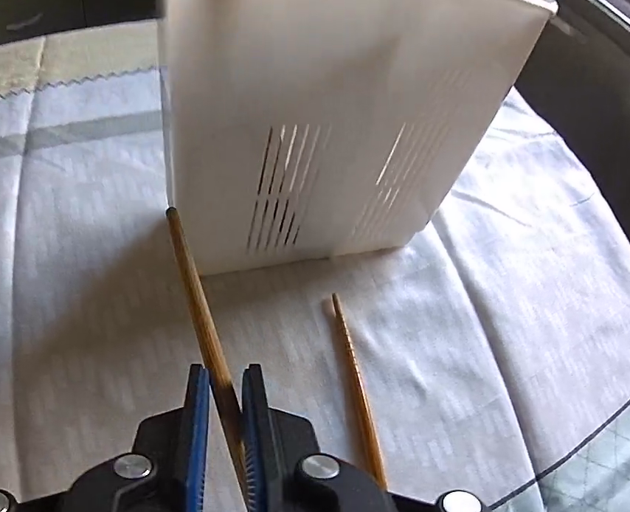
Of the spot at <590, 415> and the spot at <602, 324>, which sits deeper in the scene? -> the spot at <602, 324>
Say how far the spot at <590, 415> is from the spot at <96, 254>. -> 298 mm
Report the depth value at the spot at <563, 439>. -> 214 mm
How far is the spot at <175, 364> from the spot at <578, 417>? -> 229 mm
The spot at <317, 212> and the spot at <602, 324>: distance? -> 226 mm
Order the spot at <175, 364> and the spot at <578, 417> by distance to the camera: which is closest? -> the spot at <175, 364>
